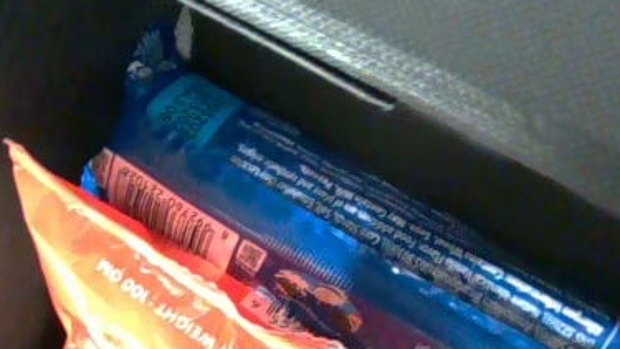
i need the depth for the spot at (73, 212)
Report lengths in cm.

11

Estimate the distance from the camera to the spot at (280, 224). Report lengths in cm.

12

the depth at the spot at (531, 344)? Report lengths in cm.

11

Give the depth of the spot at (250, 320) relative to the camera. Report lengths in cm.

10

What's the camera depth reading for the spot at (352, 328)? Report lengths in cm.

11

